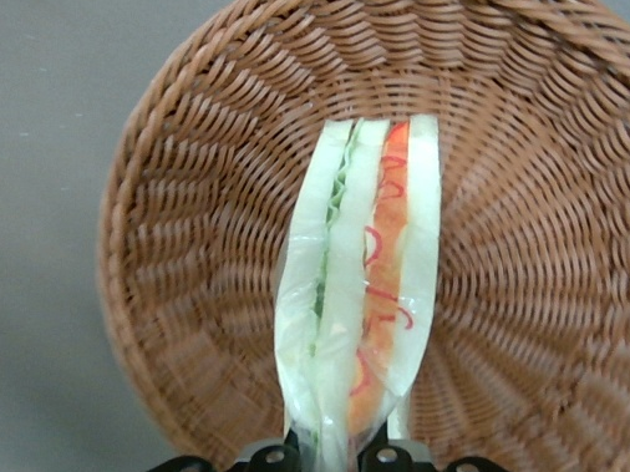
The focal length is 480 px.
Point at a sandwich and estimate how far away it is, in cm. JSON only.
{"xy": [360, 294], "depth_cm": 15.5}
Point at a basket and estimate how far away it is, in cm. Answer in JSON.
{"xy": [565, 247], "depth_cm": 25.2}
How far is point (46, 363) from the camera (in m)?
0.311
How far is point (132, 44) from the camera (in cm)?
25.8
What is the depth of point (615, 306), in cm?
25.3
